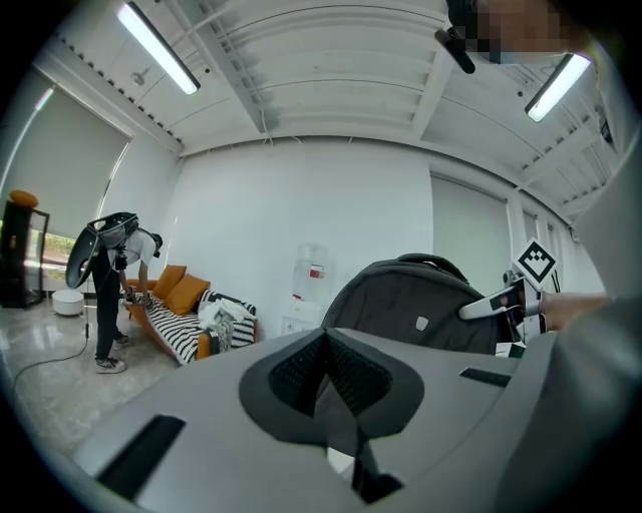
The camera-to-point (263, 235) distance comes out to 1.50 m.
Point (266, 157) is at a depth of 1.66 m.
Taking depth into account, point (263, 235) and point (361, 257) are 1.01 m apart.
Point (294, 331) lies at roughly 1.03 m from the camera.
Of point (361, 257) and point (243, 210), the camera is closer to point (361, 257).
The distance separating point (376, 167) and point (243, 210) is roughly 1.57 m.
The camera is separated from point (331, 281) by 1.36 m.
